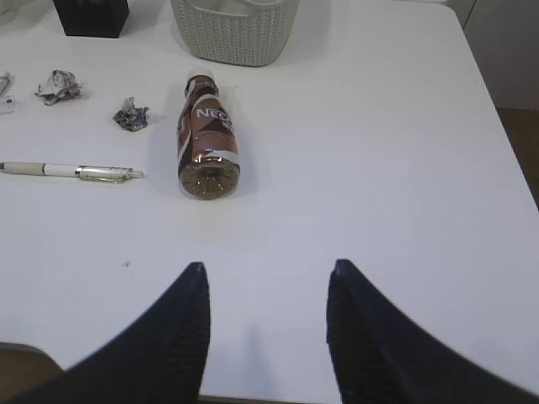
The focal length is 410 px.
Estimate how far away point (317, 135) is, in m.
0.47
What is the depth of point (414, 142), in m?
0.47
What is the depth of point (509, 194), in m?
0.43
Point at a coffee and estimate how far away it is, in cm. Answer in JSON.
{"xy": [206, 137], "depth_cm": 37.8}
